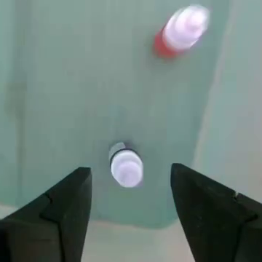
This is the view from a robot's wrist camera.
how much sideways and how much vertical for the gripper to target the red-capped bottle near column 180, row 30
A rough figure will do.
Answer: 2cm right and 6cm up.
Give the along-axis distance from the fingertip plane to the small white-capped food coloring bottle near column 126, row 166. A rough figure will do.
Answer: About 2cm.
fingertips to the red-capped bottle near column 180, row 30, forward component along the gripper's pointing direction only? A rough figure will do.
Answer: About 3cm.
